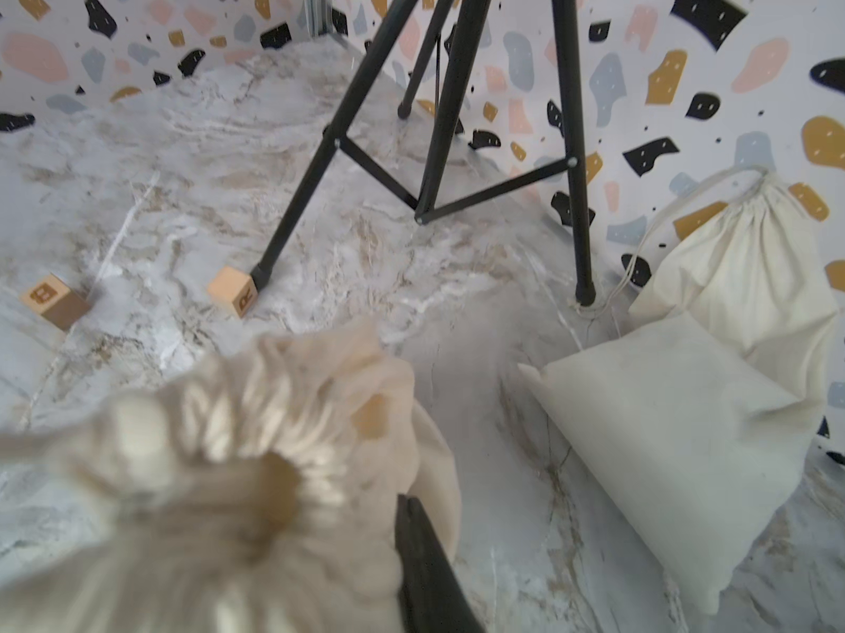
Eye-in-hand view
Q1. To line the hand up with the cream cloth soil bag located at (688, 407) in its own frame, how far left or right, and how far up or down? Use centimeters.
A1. The gripper should go 19.9 cm to the right and 6.5 cm down.

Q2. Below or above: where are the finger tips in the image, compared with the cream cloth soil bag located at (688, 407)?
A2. In the image, the finger tips are below the cream cloth soil bag located at (688, 407).

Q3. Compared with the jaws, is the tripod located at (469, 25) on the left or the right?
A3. Hmm, right.

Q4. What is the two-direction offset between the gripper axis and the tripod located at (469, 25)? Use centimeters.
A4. To center the tripod located at (469, 25) on the tool axis, the gripper moves 5.7 cm to the right and 14.3 cm up.

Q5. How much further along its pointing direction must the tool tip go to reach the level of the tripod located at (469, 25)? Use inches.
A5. Estimated 9.0 in.

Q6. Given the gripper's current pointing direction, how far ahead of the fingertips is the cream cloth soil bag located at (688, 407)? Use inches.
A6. That'd be 4.7 in.

